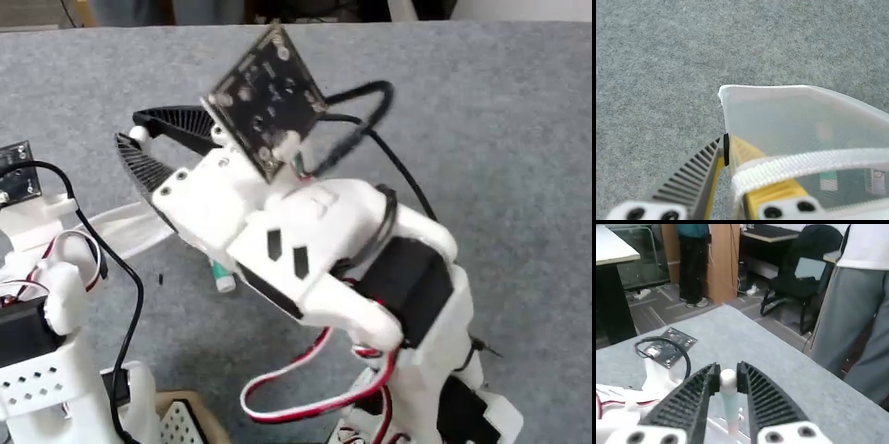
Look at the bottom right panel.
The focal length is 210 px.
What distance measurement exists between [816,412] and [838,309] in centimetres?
40.5

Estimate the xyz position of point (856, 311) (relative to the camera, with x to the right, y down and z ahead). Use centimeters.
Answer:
(38.2, -6.5, 68.7)

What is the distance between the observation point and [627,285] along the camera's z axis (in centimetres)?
199.5

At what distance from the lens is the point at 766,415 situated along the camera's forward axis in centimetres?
8.6

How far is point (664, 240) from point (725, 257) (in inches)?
25.78

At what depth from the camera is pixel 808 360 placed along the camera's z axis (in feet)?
1.876

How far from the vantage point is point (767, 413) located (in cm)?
8.7

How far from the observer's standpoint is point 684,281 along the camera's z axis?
182.3 centimetres

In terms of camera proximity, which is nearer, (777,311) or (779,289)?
(779,289)

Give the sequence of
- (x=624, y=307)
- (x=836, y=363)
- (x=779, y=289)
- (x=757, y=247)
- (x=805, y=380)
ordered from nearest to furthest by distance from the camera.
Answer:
(x=805, y=380) < (x=836, y=363) < (x=624, y=307) < (x=779, y=289) < (x=757, y=247)

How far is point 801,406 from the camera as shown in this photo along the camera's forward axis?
46.4 centimetres

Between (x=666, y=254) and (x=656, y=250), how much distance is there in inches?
3.68

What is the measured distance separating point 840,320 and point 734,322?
374mm

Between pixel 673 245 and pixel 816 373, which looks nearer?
pixel 816 373

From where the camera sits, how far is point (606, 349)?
1.863 feet

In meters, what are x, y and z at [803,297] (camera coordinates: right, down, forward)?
(0.446, -0.237, 1.467)

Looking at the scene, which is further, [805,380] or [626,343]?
[626,343]

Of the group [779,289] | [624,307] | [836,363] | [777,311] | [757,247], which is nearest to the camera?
[836,363]

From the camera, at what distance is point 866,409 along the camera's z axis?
465 millimetres

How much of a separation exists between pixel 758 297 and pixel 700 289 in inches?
22.81

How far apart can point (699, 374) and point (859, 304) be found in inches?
27.58

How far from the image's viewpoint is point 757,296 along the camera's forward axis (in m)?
2.072

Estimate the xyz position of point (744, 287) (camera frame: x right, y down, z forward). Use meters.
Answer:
(0.054, -0.474, 2.225)
